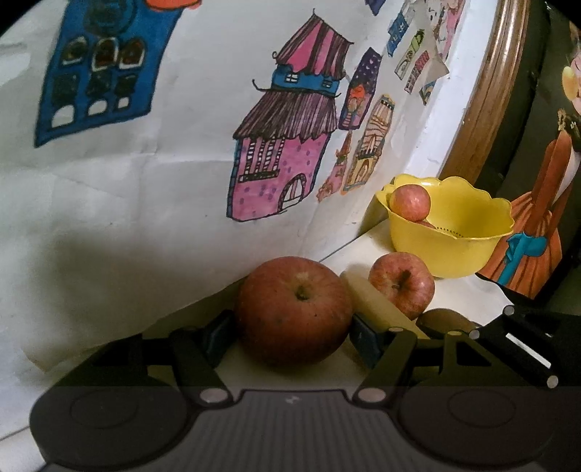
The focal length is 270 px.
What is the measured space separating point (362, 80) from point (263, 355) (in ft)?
0.589

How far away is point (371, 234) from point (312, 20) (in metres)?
0.348

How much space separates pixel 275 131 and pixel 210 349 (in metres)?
0.100

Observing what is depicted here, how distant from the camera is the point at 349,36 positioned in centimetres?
10.9

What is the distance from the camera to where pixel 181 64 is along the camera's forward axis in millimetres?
61

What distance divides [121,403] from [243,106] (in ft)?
0.348

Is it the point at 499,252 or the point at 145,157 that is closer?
the point at 145,157

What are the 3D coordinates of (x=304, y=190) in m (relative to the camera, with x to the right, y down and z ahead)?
(0.007, -0.039, 0.166)

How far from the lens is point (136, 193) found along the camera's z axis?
0.243ft

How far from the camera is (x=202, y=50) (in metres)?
0.063

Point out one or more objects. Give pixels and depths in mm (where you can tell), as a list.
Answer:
- yellow bowl (454,235)
- large red apple (293,308): 124 mm
- worktop (454,293): 347 mm
- smaller apple (402,287): 215 mm

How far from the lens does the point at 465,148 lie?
0.424 meters

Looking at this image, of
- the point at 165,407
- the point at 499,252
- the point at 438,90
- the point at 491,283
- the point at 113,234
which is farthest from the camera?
the point at 499,252

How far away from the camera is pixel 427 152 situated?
47.1 cm

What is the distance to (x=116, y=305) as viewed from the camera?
0.082 m

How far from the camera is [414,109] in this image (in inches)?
12.09

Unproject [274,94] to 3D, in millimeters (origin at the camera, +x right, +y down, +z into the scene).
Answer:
(-8, -67, 100)

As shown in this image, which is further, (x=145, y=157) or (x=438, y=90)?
(x=438, y=90)
